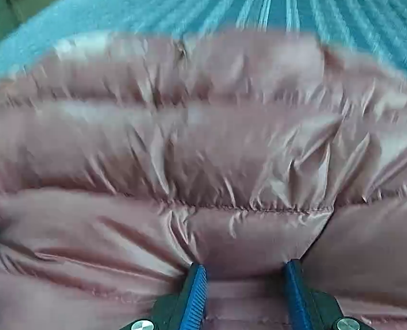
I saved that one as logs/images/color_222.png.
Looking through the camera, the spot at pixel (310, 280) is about one hundred four millimetres away.
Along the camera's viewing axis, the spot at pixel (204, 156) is one hundred twenty-one millimetres out.
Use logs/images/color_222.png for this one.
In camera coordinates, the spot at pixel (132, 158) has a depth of one hundred twenty-six millimetres.
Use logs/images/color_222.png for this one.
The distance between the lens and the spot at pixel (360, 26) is three hundred fifty-six millimetres.
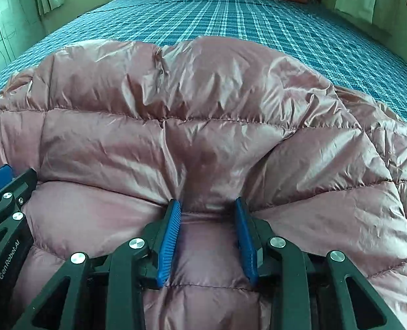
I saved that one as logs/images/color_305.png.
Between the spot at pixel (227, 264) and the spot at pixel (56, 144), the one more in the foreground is the spot at pixel (227, 264).
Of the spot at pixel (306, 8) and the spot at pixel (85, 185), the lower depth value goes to the spot at pixel (85, 185).
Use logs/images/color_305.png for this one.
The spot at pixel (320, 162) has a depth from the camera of one hundred thirteen millimetres.
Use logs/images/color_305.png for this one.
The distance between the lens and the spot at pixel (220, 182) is one hundred nineteen millimetres.
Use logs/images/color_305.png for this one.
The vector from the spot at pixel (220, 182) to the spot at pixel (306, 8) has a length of one thousand one hundred forty-eight millimetres.
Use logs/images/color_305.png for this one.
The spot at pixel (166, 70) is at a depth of one hundred thirty-three millimetres.
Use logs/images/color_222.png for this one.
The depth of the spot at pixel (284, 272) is one hundred seven millimetres.
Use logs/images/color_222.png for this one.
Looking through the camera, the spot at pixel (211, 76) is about one hundred forty-six millimetres away.
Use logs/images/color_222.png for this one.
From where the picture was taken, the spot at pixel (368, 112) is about one hundred twenty-seven millimetres away.
